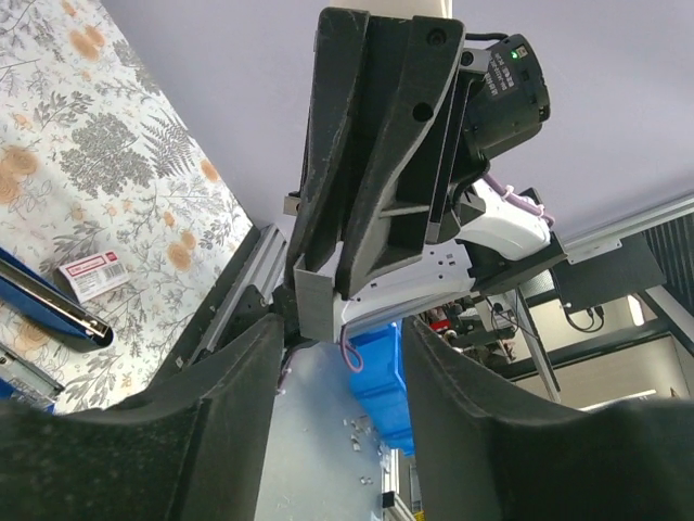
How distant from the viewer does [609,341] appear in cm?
330.6

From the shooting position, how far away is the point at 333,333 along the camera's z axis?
5.55 inches

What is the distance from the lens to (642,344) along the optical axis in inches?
133.50

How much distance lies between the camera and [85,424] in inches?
1.67

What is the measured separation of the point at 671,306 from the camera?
336.3cm

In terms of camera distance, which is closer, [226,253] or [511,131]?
[511,131]

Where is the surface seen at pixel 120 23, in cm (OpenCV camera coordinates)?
(-35.9, -38.1, 65.3)

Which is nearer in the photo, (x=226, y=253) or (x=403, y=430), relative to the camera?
(x=226, y=253)

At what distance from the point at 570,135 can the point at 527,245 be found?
1.313 feet

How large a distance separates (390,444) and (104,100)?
2.752 ft

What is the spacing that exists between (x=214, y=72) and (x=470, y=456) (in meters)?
0.792

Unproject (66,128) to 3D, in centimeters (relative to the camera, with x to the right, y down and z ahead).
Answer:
(-32.0, -15.6, 47.1)

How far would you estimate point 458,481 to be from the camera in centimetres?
7.2

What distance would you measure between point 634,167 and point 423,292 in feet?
1.805

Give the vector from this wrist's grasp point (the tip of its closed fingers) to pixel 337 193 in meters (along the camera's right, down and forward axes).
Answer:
(-0.001, -0.047, 0.015)

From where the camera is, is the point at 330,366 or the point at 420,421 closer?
the point at 420,421

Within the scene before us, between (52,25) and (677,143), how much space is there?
0.991 meters

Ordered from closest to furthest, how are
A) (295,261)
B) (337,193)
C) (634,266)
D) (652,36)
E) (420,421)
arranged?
(420,421) < (295,261) < (337,193) < (652,36) < (634,266)

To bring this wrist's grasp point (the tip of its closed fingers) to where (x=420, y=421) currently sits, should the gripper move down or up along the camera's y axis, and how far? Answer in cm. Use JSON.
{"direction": "down", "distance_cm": 2.1}

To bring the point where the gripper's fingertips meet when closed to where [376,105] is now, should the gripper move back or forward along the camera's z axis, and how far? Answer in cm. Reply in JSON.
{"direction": "forward", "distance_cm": 3.3}

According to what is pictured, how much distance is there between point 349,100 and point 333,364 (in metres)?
0.743

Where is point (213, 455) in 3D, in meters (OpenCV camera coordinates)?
(-0.024, 0.033, 0.073)

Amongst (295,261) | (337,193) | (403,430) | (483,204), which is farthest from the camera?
(403,430)

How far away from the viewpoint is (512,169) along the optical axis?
2.558 feet

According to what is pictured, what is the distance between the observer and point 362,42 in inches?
6.76

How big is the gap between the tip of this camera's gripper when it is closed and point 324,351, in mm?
715

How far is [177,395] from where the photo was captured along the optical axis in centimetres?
7.6
